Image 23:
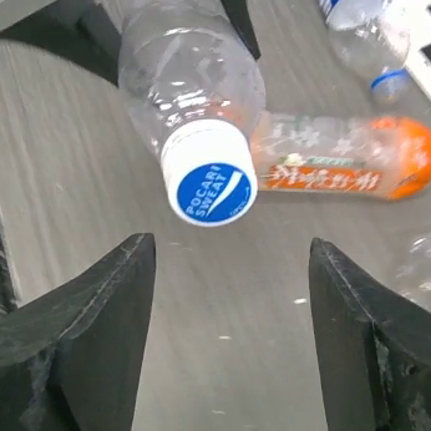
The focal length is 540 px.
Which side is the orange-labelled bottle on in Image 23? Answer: right
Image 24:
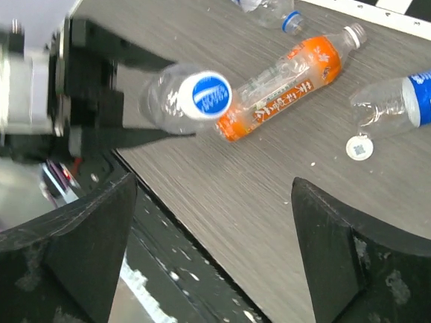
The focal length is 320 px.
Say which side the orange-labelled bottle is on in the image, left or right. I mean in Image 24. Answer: right
